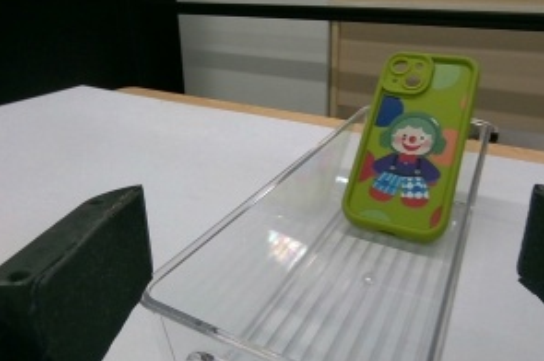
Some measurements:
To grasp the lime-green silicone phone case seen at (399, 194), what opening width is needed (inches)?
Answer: ~2.9in
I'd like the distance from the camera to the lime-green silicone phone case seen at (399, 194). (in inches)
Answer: ~11.5in
